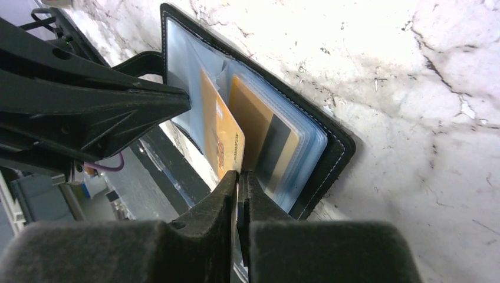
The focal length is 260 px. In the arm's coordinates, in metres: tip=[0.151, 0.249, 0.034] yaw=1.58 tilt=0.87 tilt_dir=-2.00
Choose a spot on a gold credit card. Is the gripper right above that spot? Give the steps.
Gold credit card: at (224, 137)
Going straight down, the gripper lands at: (267, 158)
Offset right in the picture ≈ -0.015 m
Offset up in the picture ≈ 0.018 m
Picture right, in the arm's axes = (cos(yaw), sin(yaw)) = (cos(1.58), sin(1.58)) = (-0.009, 1.000)
Picture up, in the arm's axes = (-sin(yaw), cos(yaw)) = (-1.000, -0.009)
Move = offset right × picture right + offset up × picture up = -0.015 × (-0.009, 1.000) + 0.018 × (-1.000, -0.009) = (-0.018, -0.015) m
Target = tip + move = (0.151, 0.249) + (-0.018, -0.015) = (0.133, 0.234) m
Distance to move = √((-0.018)² + (-0.015)²) = 0.023 m
Lined up (within 0.02 m)? 0.023 ≥ 0.02, so no
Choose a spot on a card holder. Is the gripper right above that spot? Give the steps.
Card holder: at (217, 54)
Going straight down, the gripper lands at: (267, 158)
Offset right in the picture ≈ -0.030 m
Offset up in the picture ≈ 0.061 m
Picture right, in the arm's axes = (cos(yaw), sin(yaw)) = (cos(1.58), sin(1.58)) = (-0.009, 1.000)
Picture up, in the arm's axes = (-sin(yaw), cos(yaw)) = (-1.000, -0.009)
Move = offset right × picture right + offset up × picture up = -0.030 × (-0.009, 1.000) + 0.061 × (-1.000, -0.009) = (-0.061, -0.031) m
Target = tip + move = (0.151, 0.249) + (-0.061, -0.031) = (0.090, 0.218) m
Distance to move = √((-0.061)² + (-0.031)²) = 0.068 m
Lined up (within 0.02 m)? 0.068 ≥ 0.02, so no
